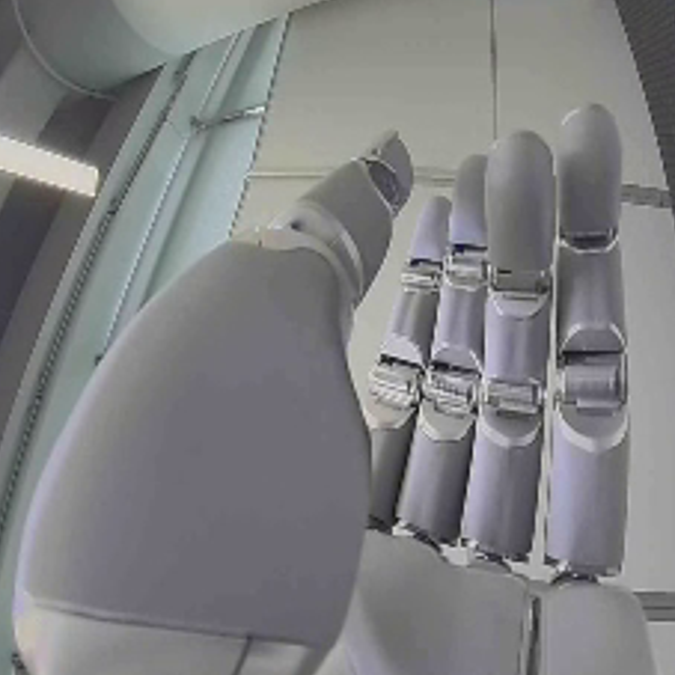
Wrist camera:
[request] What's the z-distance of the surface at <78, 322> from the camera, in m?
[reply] In camera coordinates, the surface at <78, 322> has a depth of 1.401 m.
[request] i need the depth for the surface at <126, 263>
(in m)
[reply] Measured from the camera, the surface at <126, 263> is 1.608 m away.
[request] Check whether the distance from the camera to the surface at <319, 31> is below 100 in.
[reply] yes
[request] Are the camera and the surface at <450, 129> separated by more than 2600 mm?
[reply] no
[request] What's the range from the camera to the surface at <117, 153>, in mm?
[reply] The distance from the camera to the surface at <117, 153> is 1497 mm.
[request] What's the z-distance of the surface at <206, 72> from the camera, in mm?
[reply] The surface at <206, 72> appears at a camera distance of 1997 mm.
